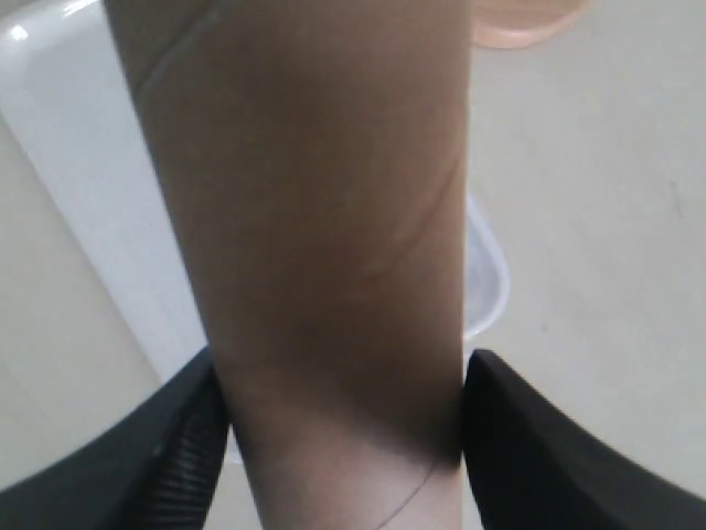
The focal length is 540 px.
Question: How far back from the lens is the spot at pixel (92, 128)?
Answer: Approximately 11.6 in.

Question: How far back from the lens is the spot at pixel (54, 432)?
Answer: Approximately 11.3 in.

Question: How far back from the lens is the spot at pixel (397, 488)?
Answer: Approximately 4.1 in.

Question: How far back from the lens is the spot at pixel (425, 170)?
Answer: Approximately 3.1 in.

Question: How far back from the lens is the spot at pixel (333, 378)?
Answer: Approximately 3.5 in.

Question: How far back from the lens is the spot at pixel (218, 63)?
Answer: Approximately 2.6 in.

